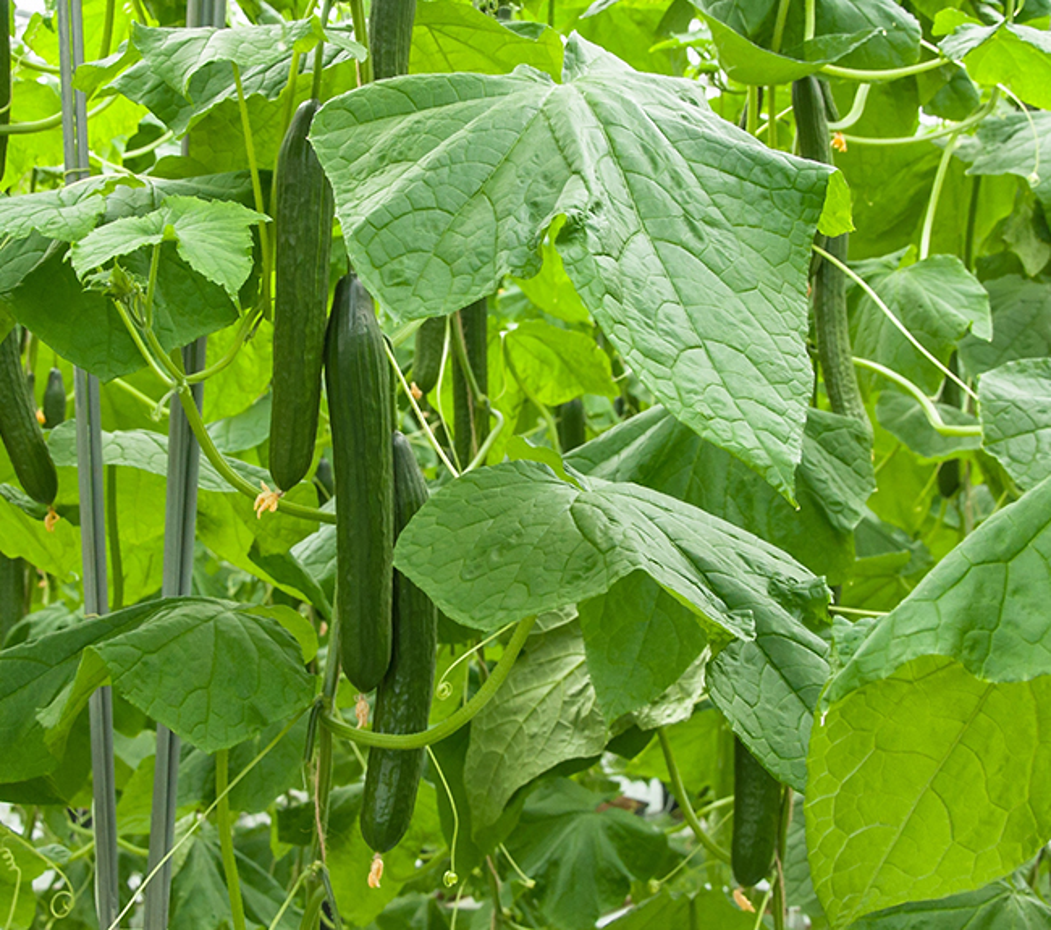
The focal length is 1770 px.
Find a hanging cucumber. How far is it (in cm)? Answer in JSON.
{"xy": [361, 481], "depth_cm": 125.4}
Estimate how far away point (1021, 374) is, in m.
1.511
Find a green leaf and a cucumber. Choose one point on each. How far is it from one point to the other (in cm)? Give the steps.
Green leaf: pixel (607, 232), depth ~ 105.6 cm
Cucumber: pixel (403, 683), depth ~ 132.0 cm
Difference in the image plane ~ 33.3 cm
Depth difference = 132.0 - 105.6 = 26.4 cm
Total distance = sqrt(difference in the image plane**2 + depth difference**2) = sqrt(33.3**2 + 26.4**2) = 42.5 cm
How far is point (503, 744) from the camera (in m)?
1.607
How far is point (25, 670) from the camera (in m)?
1.371
